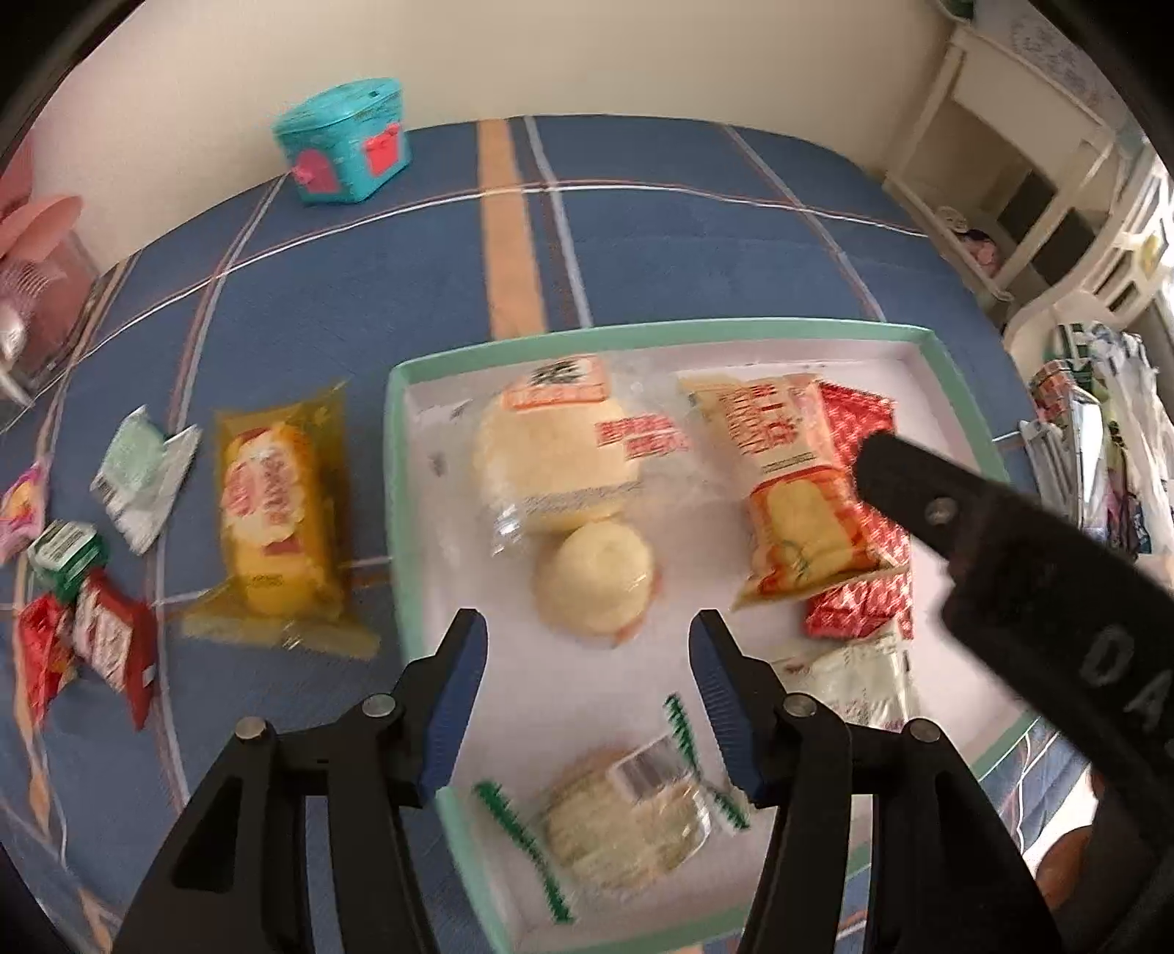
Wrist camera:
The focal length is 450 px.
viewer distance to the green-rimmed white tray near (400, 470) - 0.15 metres.
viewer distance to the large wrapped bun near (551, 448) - 0.13 metres.
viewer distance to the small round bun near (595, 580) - 0.13 metres.
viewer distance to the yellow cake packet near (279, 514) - 0.12 metres.
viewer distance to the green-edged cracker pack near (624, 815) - 0.12 metres.
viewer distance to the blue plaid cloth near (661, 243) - 0.23 metres.
